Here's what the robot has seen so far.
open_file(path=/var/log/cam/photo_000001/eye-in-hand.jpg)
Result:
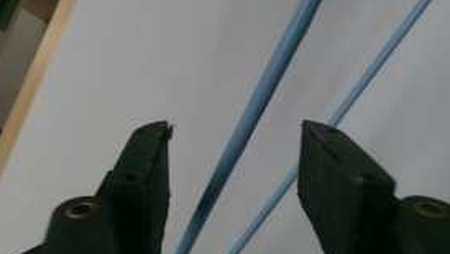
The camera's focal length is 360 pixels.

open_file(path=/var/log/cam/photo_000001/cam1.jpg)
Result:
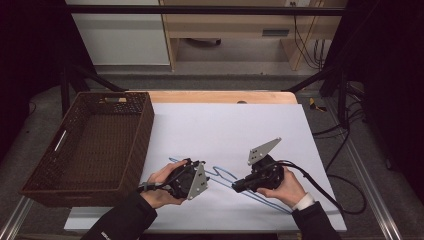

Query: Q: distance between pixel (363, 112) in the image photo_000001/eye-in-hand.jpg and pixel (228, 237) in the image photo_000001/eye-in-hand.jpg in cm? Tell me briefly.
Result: roughly 10.7 cm
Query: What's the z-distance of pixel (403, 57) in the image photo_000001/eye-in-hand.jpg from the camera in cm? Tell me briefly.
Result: The camera is 20.2 cm from pixel (403, 57) in the image photo_000001/eye-in-hand.jpg.
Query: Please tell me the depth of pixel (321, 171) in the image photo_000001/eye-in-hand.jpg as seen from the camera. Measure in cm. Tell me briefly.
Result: It's about 9.1 cm away.
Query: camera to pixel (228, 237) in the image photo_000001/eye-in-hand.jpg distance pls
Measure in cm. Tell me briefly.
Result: Pixel (228, 237) in the image photo_000001/eye-in-hand.jpg sits about 21.8 cm away.
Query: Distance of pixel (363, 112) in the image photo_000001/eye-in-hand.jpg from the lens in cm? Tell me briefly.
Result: I'd say 20.2 cm.
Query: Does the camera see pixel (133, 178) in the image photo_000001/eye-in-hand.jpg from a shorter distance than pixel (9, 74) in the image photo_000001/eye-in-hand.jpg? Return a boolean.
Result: true
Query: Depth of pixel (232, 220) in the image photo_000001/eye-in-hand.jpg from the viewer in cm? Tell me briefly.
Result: Somewhere near 22.0 cm.
